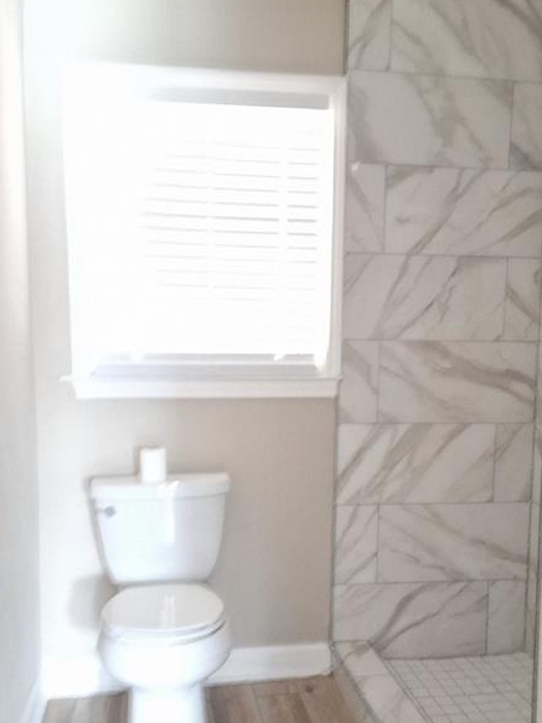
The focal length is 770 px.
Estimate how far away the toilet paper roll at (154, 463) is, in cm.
256.2
